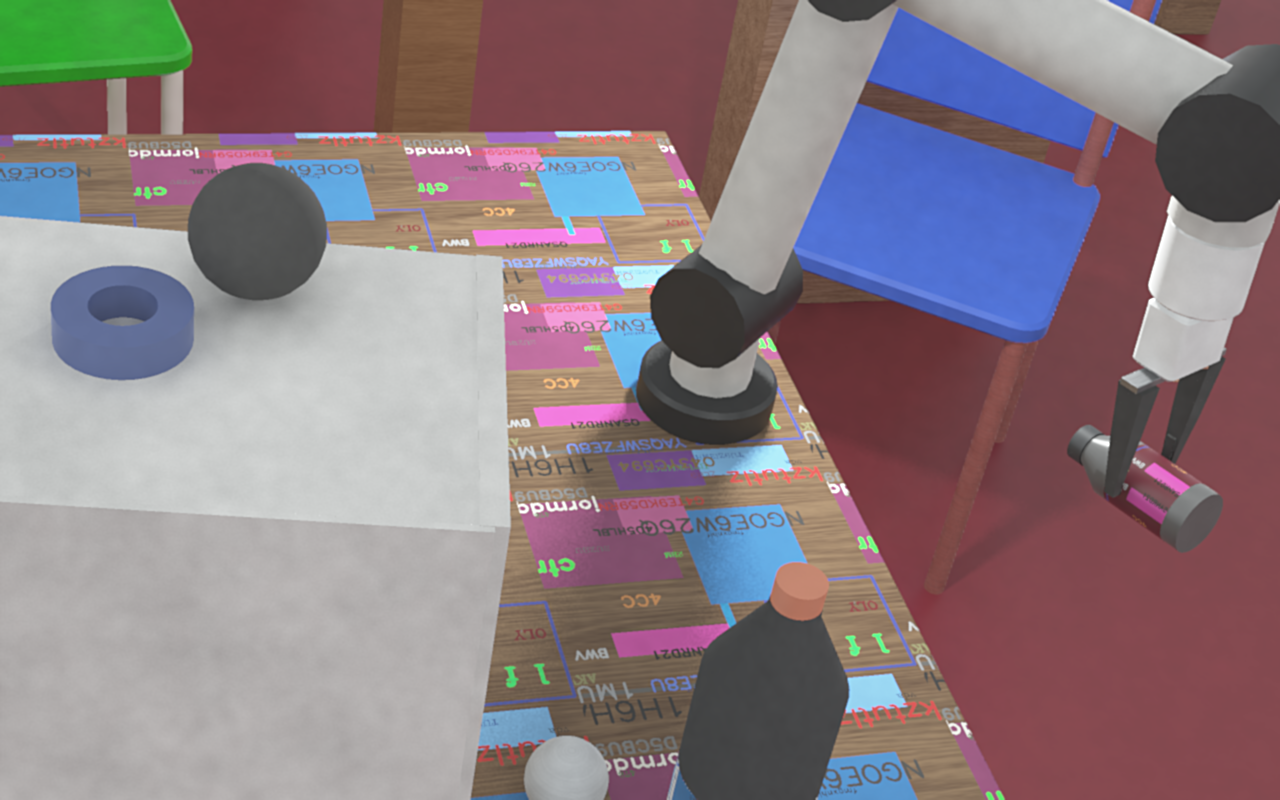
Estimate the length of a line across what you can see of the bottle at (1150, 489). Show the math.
Actual size ≈ 12.6 cm
Opposite edges: (1074, 436), (1210, 531)
Size in pixels = √((1210 - 1074)² + (531 - 436)²) = 166 px
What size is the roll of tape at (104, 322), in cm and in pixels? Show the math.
Actual size ≈ 6.3 cm
Opposite edges: (51, 322), (193, 322)
Size in pixels = 193 - 51 = 142 px
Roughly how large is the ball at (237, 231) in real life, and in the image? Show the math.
Actual size ≈ 6.5 cm
Opposite edges: (188, 231), (326, 231)
Size in pixels = 326 - 188 = 138 px
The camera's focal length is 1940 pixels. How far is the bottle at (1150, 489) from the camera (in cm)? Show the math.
Depth = focal length × actual size / size in pixels = 1940 × 12.6 / 166 = 147.3 cm
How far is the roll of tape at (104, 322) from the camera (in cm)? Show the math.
Depth = focal length × actual size / size in pixels = 1940 × 6.3 / 142 = 86.1 cm
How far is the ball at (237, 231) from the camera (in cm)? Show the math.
Depth = focal length × actual size / size in pixels = 1940 × 6.5 / 138 = 91.4 cm
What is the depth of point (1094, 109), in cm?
133.9
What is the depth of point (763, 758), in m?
1.096
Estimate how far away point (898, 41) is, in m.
2.662
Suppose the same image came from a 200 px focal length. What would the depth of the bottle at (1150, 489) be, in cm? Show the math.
Depth = focal length × actual size / size in pixels = 200 × 12.6 / 166 = 15.2 cm
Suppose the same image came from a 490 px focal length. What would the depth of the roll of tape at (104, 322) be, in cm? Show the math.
Depth = focal length × actual size / size in pixels = 490 × 6.3 / 142 = 21.7 cm
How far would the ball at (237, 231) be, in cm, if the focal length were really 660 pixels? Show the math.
Depth = focal length × actual size / size in pixels = 660 × 6.5 / 138 = 31.1 cm
